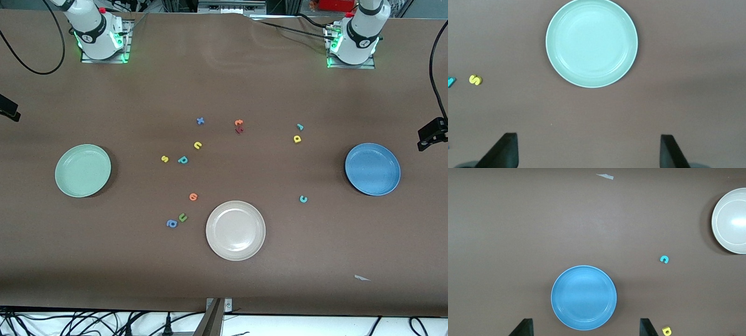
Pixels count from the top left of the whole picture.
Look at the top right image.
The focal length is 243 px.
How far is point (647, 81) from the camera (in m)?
0.564
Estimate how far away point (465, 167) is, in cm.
10.9
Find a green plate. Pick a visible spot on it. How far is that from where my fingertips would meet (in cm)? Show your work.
Where the fingertips would meet: at (591, 140), depth ≈ 16.4 cm
Green plate: at (591, 42), depth ≈ 54.4 cm
Forward = object depth - fingertip depth = 54.4 - 16.4 = 38.0 cm
Right of the fingertips ≈ -2.4 cm
Down from the fingertips ≈ -8.1 cm
Distance = √(forward² + right² + down²) = √(38.0² + (-2.4)² + (-8.1)²) = 38.9 cm
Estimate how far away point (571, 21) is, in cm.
53.4
